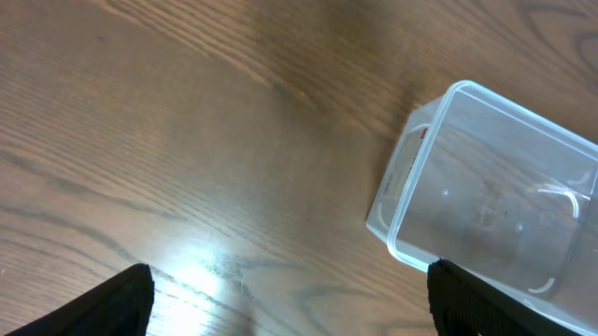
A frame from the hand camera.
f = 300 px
Given the gripper's current pointing direction, how far ahead of the fingertips is the container near (487,205)? -> Still 26.5 centimetres.
Q: lateral offset of the container near (487,205) from the end effector's fingertips. -> Should be 24.6 centimetres right.
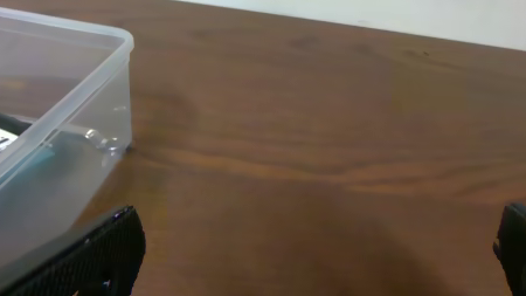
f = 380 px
Given the gripper's current pointing direction, how far ahead of the fingertips is the box near (34,67)? -> Still 21.0 centimetres.
Q: lateral offset of the box near (34,67) from the end effector's fingertips. -> Should be 22.5 centimetres left.
